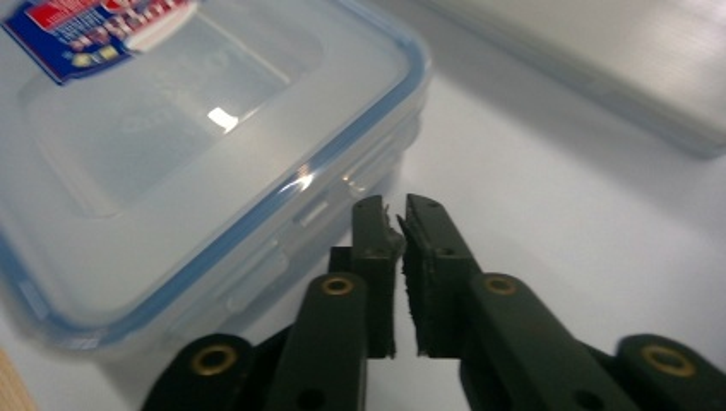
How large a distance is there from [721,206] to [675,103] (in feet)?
0.16

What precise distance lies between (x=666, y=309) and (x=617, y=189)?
54 mm

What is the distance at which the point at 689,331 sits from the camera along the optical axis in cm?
14.1

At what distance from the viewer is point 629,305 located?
14.6 cm

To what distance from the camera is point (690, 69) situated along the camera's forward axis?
0.18 meters

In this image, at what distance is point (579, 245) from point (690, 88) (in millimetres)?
96

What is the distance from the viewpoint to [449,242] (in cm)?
8.1

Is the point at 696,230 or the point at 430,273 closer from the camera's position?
the point at 430,273

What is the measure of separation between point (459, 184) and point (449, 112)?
0.04 m

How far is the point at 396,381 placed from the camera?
13.7 cm

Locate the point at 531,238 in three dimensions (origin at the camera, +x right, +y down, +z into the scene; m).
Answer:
(0.072, 0.015, 0.159)

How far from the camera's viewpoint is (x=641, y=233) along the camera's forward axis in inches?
6.24

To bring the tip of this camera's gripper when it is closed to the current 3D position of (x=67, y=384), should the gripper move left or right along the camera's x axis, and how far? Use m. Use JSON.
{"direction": "left", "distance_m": 0.119}

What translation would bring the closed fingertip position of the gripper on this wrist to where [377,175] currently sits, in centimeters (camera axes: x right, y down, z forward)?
(-0.2, -2.0, 5.6)

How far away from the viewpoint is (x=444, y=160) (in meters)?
0.18

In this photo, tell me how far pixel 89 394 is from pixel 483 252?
16.1 cm

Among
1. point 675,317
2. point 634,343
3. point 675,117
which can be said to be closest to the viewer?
point 634,343

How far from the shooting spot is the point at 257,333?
0.438 feet

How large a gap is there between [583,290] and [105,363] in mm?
189

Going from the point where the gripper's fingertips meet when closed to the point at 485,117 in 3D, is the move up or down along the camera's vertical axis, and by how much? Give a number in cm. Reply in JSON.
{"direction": "up", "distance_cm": 5.1}

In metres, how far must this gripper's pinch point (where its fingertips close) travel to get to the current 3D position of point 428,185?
0.07

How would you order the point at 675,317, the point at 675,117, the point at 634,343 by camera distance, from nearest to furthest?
the point at 634,343 → the point at 675,317 → the point at 675,117

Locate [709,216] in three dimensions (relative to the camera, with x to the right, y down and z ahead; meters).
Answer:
(0.151, 0.005, 0.161)

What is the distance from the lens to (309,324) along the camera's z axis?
61 mm

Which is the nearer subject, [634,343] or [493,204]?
[634,343]

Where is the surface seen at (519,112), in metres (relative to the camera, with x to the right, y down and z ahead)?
(0.080, -0.047, 0.188)
